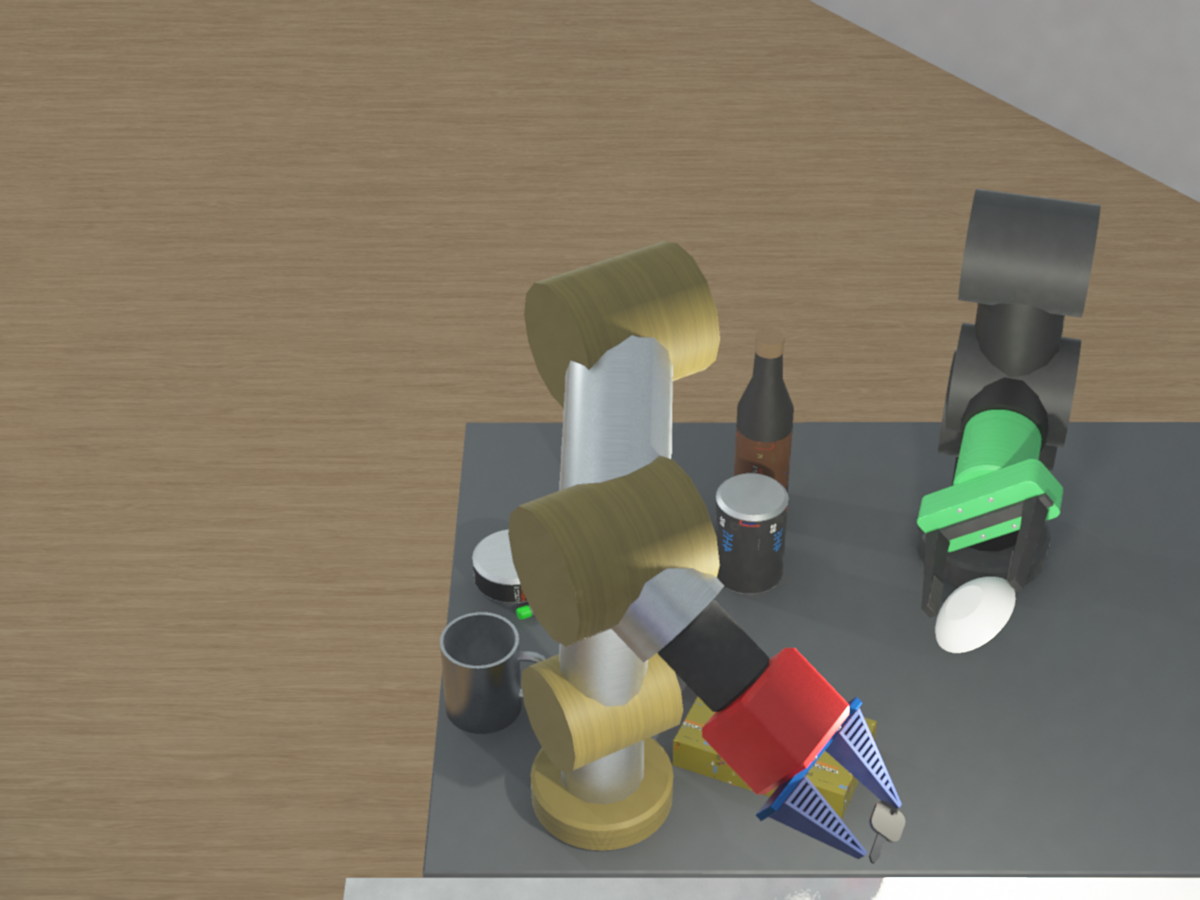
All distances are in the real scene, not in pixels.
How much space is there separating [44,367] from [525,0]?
73.67 inches

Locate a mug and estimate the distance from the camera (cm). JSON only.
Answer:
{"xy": [485, 686], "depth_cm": 180.9}

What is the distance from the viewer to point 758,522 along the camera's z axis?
1.931m

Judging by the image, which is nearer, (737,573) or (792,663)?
(792,663)

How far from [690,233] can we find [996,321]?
2.442 metres

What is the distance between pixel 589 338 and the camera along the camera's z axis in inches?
53.04

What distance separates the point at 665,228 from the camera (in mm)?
4222

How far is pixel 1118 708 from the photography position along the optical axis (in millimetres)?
1871

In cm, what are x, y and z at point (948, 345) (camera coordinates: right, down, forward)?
(70.7, -21.2, 387.5)

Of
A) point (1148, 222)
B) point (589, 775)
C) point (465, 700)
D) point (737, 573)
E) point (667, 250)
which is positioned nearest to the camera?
point (667, 250)

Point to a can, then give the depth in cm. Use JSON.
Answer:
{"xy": [751, 532], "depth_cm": 194.0}

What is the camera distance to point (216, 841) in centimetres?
289.7

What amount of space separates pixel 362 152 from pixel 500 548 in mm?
2645

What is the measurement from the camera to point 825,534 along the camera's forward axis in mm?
2072

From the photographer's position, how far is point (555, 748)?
5.539 ft

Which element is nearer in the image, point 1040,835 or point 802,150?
point 1040,835

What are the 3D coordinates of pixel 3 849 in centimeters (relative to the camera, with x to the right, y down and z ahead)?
(-90.2, 60.4, 288.8)

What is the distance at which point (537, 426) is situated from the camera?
222.1cm

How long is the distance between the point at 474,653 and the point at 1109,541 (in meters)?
0.705
